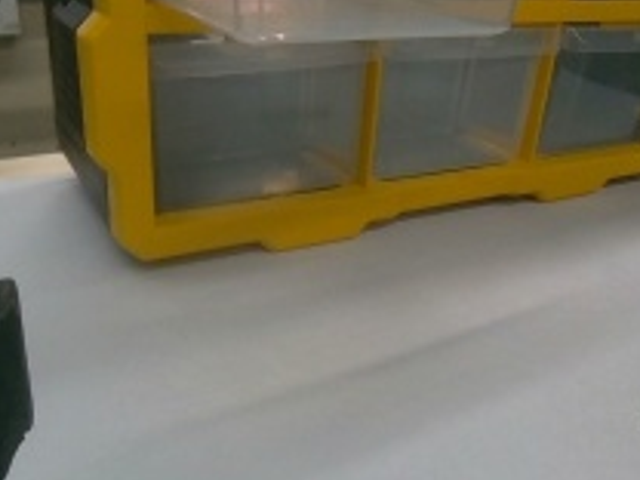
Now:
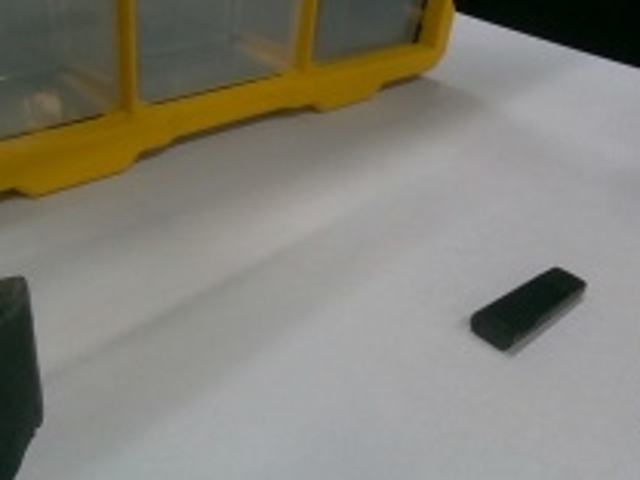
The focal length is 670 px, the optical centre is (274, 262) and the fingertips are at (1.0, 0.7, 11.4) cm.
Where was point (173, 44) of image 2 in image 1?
[402, 134]
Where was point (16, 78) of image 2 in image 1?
[267, 153]
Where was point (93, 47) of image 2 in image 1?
[333, 131]
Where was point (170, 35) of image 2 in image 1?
[400, 126]
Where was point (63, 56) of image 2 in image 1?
[306, 138]
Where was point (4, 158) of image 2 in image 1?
[254, 214]
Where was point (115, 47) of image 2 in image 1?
[356, 128]
